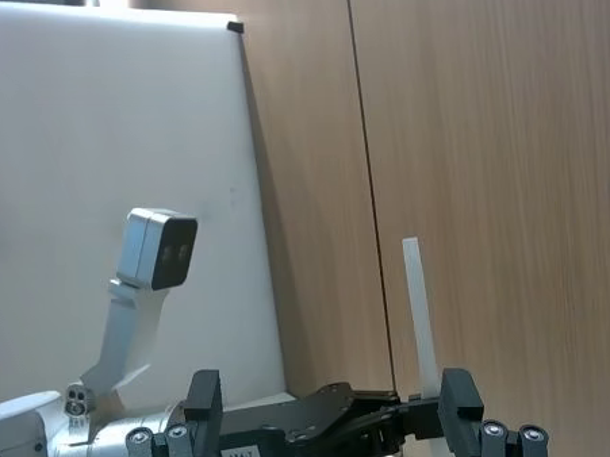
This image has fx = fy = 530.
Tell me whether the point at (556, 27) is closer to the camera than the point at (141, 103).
Yes
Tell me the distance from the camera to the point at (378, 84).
60.9 cm
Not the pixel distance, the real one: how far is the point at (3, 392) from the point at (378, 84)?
67.8 cm
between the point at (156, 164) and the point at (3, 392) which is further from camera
The point at (156, 164)
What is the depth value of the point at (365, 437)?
25.3 cm
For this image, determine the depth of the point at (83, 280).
81.3 cm
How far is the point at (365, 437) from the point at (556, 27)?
32.9 cm
